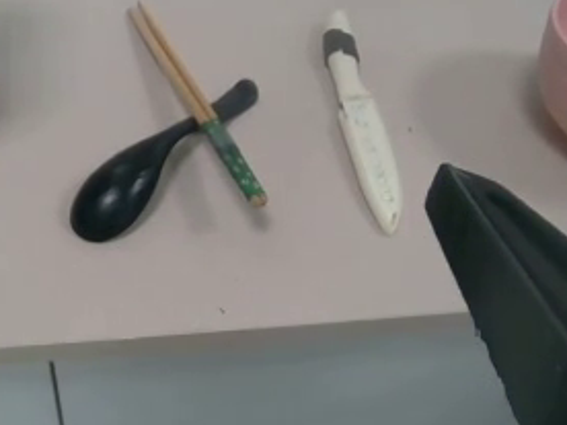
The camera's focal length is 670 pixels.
**Question:** Hey, which is nearer the camera, the point at (563, 257) or the point at (52, 329)?
**Answer:** Of the point at (563, 257) and the point at (52, 329), the one in front from the camera's view is the point at (563, 257).

**Question:** Please tell me whether the black spoon near (142, 181) or the point at (510, 163) is farther from the camera.
**Answer:** Of the black spoon near (142, 181) and the point at (510, 163), the more remote from the camera is the point at (510, 163).

**Question:** Tell me how far into the scene the point at (489, 259) sits, measured from the camera. Answer in centimetres.
**Answer:** Looking through the camera, the point at (489, 259) is about 11.6cm away.

**Question:** Tell me the distance between the camera and the point at (101, 181). Answer in centimetres.
**Answer:** The point at (101, 181) has a depth from the camera of 34.8cm.

**Question:** How far from the camera would you say the point at (255, 372) is? Answer in centimetres.
**Answer:** The point at (255, 372) sits 41.1cm from the camera.

